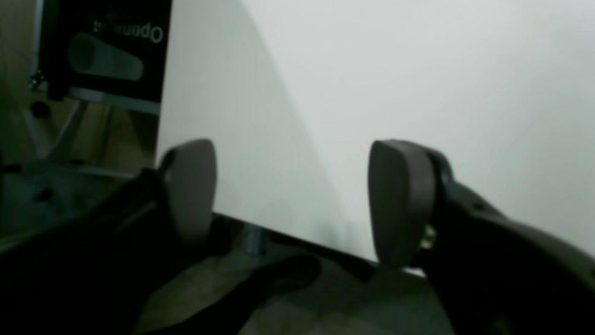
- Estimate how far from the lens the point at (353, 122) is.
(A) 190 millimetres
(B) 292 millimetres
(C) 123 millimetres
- A
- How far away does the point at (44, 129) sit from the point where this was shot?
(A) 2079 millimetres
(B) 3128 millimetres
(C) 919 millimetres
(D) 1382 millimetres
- D
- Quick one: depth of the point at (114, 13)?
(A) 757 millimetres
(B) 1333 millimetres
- A
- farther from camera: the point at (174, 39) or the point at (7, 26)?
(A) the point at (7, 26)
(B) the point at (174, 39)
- A
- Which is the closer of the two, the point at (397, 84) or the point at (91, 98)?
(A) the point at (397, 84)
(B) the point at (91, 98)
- A
